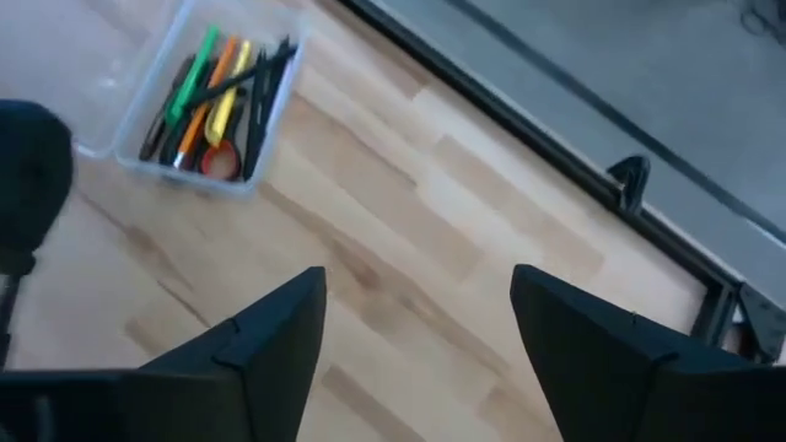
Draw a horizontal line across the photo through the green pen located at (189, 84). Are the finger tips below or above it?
The finger tips appear below the green pen located at (189, 84) in the photo.
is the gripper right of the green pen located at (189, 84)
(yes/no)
yes
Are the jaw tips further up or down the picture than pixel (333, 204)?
The jaw tips are further down in the picture.
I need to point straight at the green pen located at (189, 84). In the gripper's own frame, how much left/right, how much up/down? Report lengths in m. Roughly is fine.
Go 0.21 meters left and 0.05 meters up.
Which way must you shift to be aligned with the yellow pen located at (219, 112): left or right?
Left, I think.
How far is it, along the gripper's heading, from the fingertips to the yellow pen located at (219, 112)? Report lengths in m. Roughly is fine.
Approximately 0.30 meters.
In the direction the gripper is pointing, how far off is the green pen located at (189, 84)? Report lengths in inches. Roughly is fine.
The green pen located at (189, 84): 12 inches.
